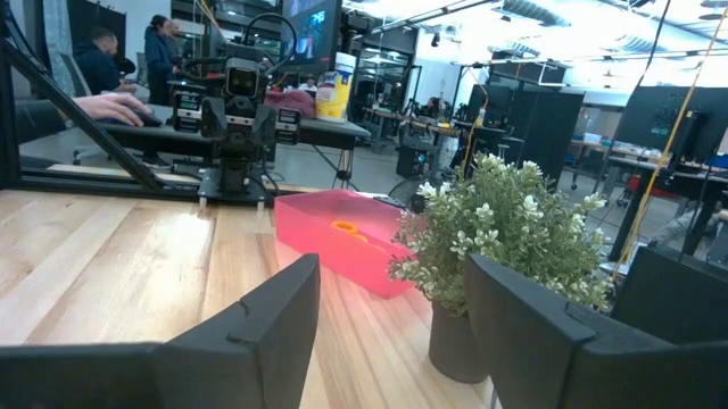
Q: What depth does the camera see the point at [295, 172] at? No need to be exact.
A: Approximately 14 feet
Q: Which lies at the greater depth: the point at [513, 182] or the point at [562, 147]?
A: The point at [562, 147]
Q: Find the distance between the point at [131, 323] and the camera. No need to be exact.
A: Approximately 1 foot
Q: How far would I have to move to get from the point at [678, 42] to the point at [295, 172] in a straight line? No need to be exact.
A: Approximately 17 feet
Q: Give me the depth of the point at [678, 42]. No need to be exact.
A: Approximately 16 feet
